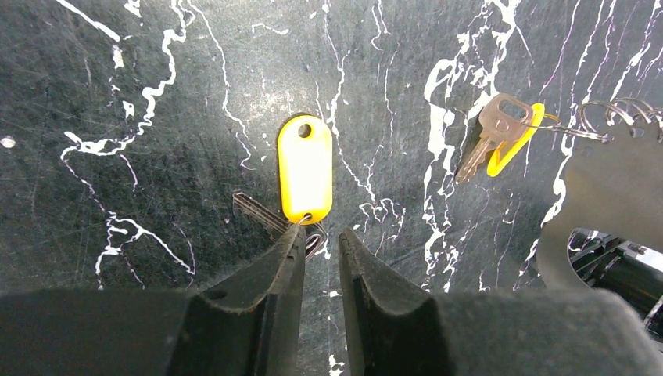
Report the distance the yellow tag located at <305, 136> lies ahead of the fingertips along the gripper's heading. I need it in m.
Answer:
0.022
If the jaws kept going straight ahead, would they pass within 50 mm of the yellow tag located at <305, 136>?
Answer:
yep
